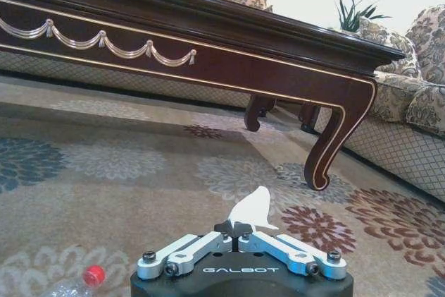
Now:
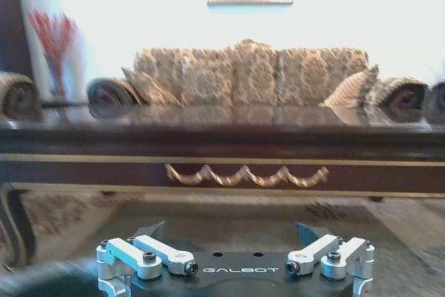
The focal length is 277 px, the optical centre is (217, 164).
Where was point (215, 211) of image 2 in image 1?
[83, 119]
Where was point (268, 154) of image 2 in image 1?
[130, 16]
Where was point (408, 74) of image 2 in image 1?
hidden
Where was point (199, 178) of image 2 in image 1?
[36, 31]
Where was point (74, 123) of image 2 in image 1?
out of view
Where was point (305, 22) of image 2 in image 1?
out of view
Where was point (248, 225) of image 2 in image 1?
[119, 133]
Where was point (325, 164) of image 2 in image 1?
[195, 43]
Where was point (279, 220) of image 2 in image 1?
[155, 133]
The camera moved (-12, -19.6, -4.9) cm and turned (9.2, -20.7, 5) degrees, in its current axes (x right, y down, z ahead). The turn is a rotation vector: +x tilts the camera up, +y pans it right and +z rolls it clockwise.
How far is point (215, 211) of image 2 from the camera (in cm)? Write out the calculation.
Same point in image 1: (83, 119)
Lens distortion: small
With the camera's turn undone = (83, 119) rotated by (-9.2, 20.7, -5) degrees = (192, 173)
Shift in y = 173 - 211 = -38 px
Pixels from centre = 173 - 164 = 9 px
Depth = (focal length * move down - pixels from centre * move ahead) / shift = (277 * (-19.6) - 9 * (-4.9)) / (-38) = (-5429.2 - (-44.1)) / (-38) = -5385.1 / (-38) = 141.7 cm
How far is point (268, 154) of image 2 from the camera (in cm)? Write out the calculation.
Same point in image 1: (130, 16)
Lens distortion: small
With the camera's turn undone = (130, 16) rotated by (-9.2, 20.7, -5) degrees = (226, 78)
Shift in y = 78 - 154 = -76 px
Pixels from centre = 78 - 164 = -86 px
Depth = (focal length * move down - pixels from centre * move ahead) / shift = (277 * (-19.6) - (-86) * (-4.9)) / (-76) = (-5429.2 - 421.4) / (-76) = -5850.6 / (-76) = 77.0 cm
